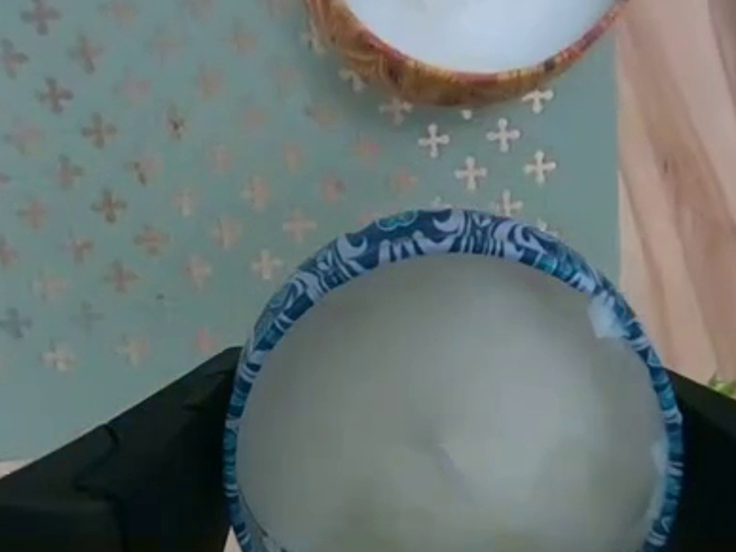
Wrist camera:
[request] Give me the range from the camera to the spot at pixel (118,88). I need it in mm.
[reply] Maybe 129 millimeters.
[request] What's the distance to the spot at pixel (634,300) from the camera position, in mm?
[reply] Close to 309 millimeters.
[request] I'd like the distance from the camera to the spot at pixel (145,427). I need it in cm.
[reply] It's 7.4 centimeters away.
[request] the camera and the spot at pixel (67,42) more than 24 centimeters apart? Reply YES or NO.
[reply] NO.
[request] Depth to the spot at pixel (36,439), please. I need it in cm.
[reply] Close to 13.9 centimeters.
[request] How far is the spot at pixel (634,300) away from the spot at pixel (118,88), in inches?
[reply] I'd say 10.4 inches.
